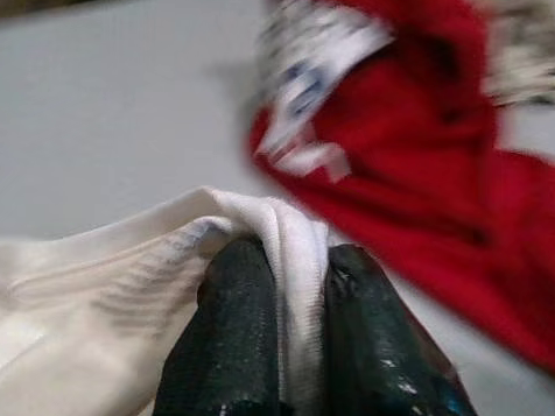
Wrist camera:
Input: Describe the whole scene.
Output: Two dark gripper fingers at the bottom pinch a fold of pale fabric above a light grey surface. A blurry red cloth item with a whitish patterned part lies to the upper right, and something beige is partly visible in the top right corner.
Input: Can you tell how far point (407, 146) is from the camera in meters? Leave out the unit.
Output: 0.331
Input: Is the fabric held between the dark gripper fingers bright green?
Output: No, the fabric between the gripper fingers is white or cream.
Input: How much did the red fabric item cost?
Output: I can't tell its price from the photo.
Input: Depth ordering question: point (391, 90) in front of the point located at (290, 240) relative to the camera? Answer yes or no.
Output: No
